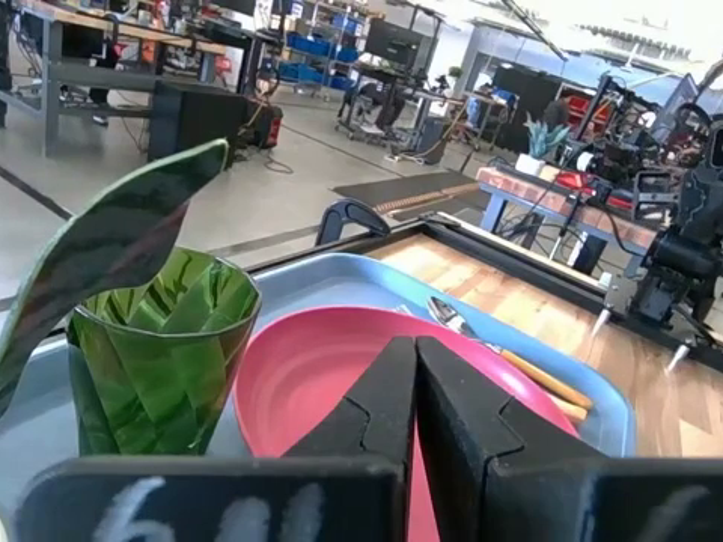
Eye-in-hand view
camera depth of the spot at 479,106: 16ft
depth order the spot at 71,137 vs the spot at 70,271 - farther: The spot at 71,137
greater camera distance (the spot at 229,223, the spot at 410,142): The spot at 410,142
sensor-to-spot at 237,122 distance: 13ft
